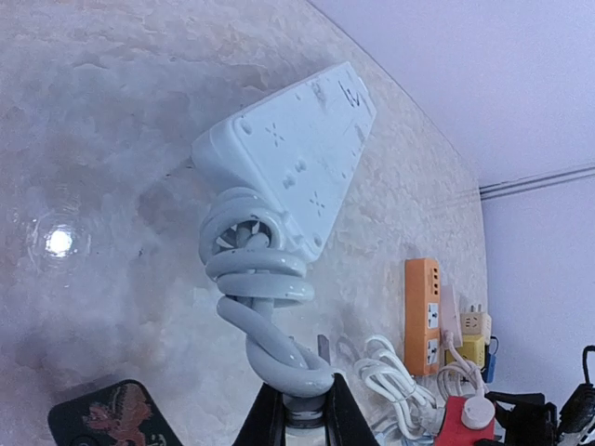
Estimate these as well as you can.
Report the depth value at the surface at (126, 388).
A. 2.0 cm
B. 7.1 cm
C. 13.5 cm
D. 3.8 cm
C.

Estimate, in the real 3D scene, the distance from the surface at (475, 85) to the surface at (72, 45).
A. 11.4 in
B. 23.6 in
B.

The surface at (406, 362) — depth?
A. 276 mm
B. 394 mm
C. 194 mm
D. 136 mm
B.

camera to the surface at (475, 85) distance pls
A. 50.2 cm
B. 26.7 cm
A.

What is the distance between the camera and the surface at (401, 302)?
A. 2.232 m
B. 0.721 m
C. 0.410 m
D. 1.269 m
C.

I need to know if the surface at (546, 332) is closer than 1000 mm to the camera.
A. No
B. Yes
B.

